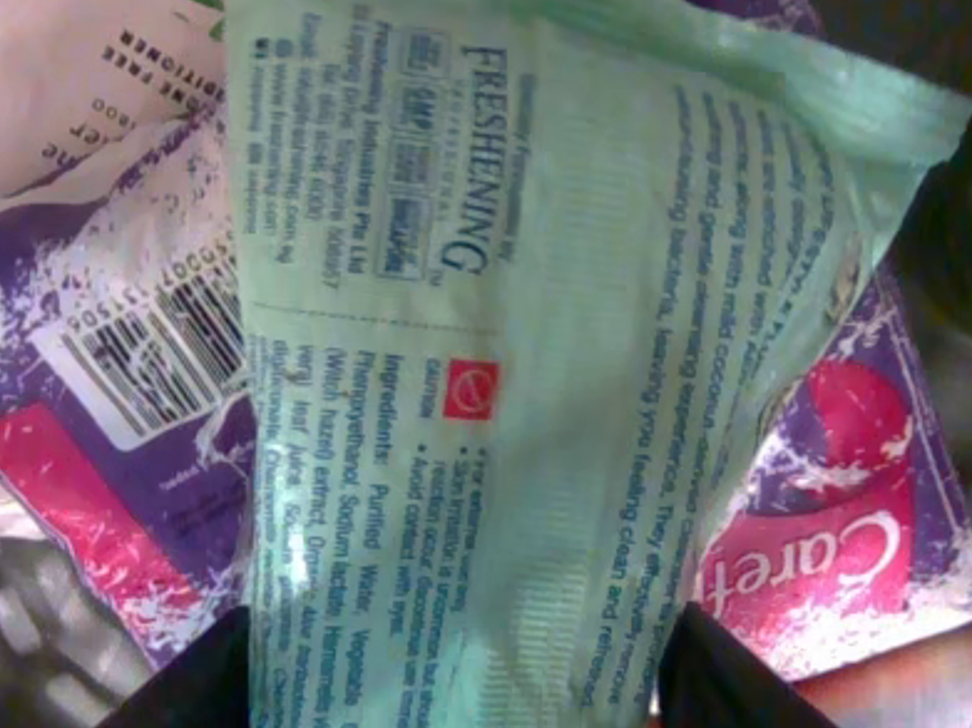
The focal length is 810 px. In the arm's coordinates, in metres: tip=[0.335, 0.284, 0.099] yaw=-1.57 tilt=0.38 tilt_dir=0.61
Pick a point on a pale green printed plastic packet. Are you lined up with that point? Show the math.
Pale green printed plastic packet: at (575, 182)
Going straight down, the gripper lands at: (462, 647)
Offset right in the picture ≈ 0.013 m
Offset up in the picture ≈ 0.053 m
Picture right, in the arm's axes = (cos(yaw), sin(yaw)) = (cos(-1.57), sin(-1.57)) = (0.001, -1.000)
Picture up, in the arm's axes = (-sin(yaw), cos(yaw)) = (1.000, 0.001)
Move = offset right × picture right + offset up × picture up = 0.013 × (0.001, -1.000) + 0.053 × (1.000, 0.001) = (0.053, -0.013) m
Target = tip + move = (0.335, 0.284) + (0.053, -0.013) = (0.388, 0.271) m
Distance to move = √(0.053² + (-0.013)²) = 0.055 m
Lined up (within 0.02 m)? 0.055 ≥ 0.02, so no
